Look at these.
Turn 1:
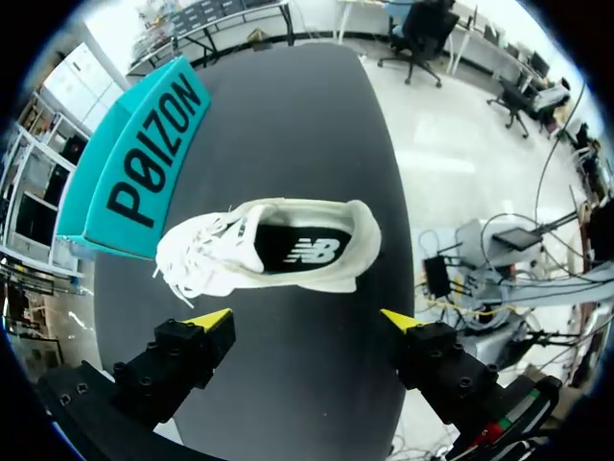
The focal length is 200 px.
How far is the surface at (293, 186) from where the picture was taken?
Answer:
28.7 cm
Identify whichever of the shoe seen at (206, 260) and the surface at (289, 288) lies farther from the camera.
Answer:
The surface at (289, 288)
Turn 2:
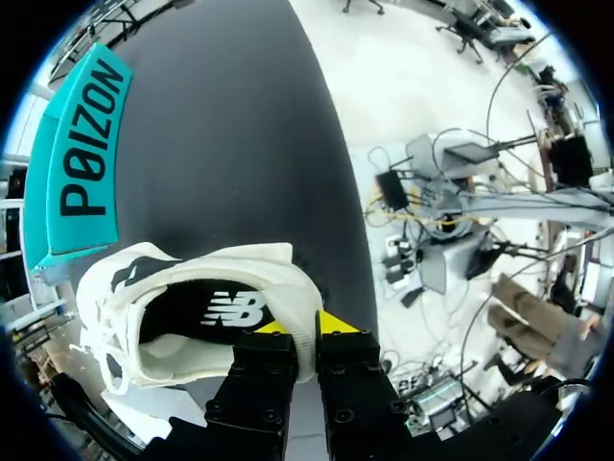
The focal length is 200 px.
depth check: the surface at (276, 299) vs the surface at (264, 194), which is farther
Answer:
The surface at (264, 194)
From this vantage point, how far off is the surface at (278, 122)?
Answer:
24.8 cm
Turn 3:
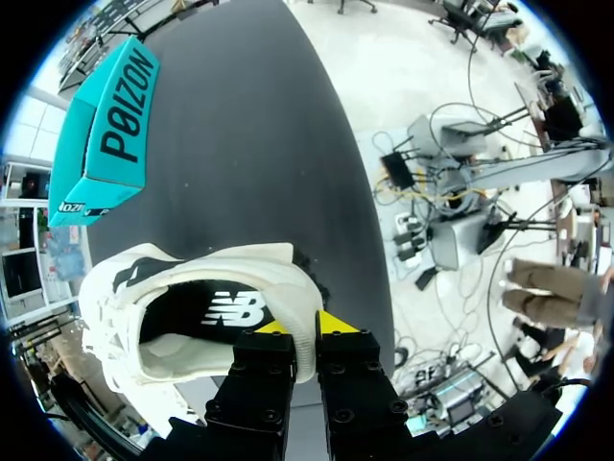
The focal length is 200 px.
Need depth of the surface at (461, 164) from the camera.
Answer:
70.4 cm
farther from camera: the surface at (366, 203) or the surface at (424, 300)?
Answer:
The surface at (424, 300)
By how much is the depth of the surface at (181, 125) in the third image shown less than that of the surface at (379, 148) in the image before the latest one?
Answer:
62.0 cm
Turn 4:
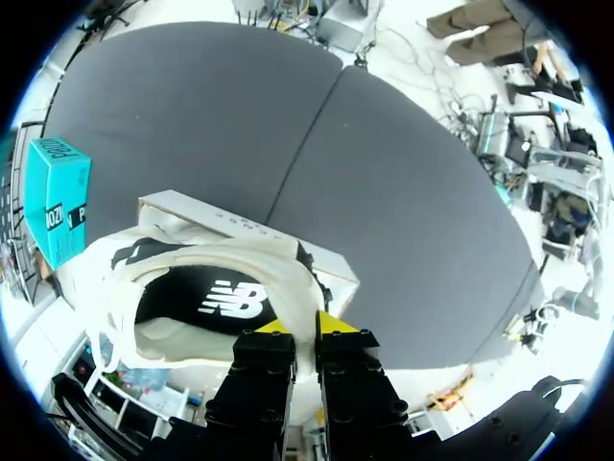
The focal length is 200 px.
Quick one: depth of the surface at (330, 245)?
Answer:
38.9 cm
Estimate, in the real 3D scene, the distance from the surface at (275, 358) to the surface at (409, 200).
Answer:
39.6 cm
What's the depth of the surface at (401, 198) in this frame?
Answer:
37.4 cm
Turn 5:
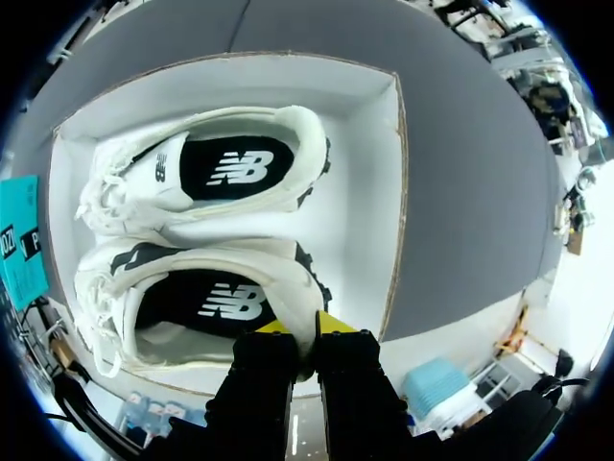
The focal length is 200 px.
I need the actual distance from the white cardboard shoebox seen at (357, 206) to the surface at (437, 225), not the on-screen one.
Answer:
15.6 cm
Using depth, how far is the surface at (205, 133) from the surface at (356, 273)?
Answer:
19.4 cm
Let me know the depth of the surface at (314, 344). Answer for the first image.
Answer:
22.8 cm
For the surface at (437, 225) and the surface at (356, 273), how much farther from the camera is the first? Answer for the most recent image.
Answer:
5.3 cm
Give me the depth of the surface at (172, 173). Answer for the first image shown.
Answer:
30.5 cm
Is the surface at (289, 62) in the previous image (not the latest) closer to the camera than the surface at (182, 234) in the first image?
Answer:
No
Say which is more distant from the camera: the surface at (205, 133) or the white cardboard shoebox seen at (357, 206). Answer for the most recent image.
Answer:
The white cardboard shoebox seen at (357, 206)
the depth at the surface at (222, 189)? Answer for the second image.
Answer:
24.9 cm
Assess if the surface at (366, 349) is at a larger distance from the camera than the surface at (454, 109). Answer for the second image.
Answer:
No
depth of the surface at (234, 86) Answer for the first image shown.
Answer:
38.7 cm
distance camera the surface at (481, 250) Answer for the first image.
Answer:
62.1 cm
